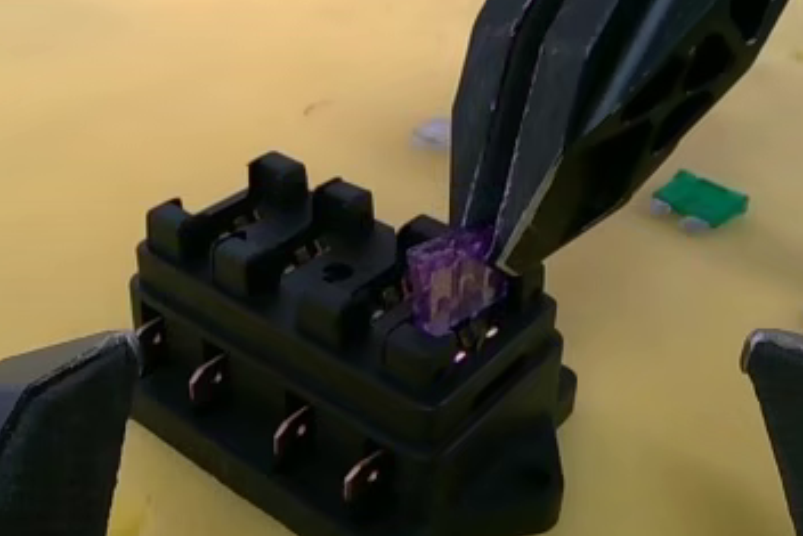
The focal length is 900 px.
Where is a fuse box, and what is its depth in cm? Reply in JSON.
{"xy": [347, 407], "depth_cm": 12.9}
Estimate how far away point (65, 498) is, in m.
0.08
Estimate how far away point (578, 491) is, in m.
0.14
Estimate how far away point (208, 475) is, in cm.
14.2
